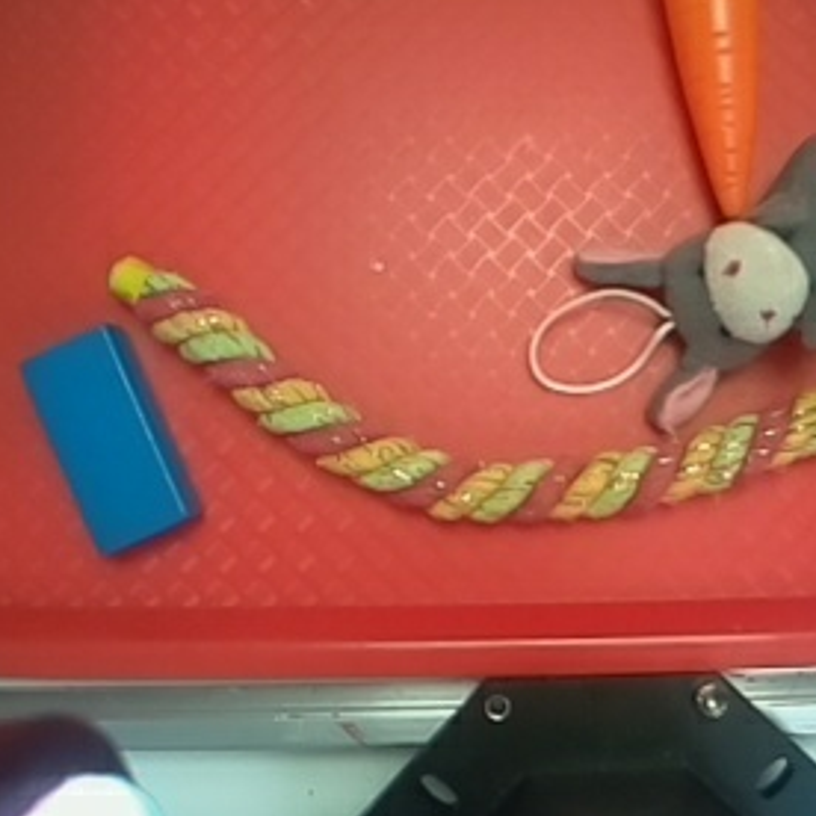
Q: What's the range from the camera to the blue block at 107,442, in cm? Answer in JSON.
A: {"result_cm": 27.8}
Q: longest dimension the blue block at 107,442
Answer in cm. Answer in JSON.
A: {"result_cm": 6.3}
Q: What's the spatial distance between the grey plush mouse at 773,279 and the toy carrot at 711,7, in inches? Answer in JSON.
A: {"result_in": 3.4}
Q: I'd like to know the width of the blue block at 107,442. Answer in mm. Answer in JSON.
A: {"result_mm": 32}
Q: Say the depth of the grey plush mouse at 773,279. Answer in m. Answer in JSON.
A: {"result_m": 0.254}
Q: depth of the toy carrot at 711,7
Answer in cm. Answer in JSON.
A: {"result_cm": 27.7}
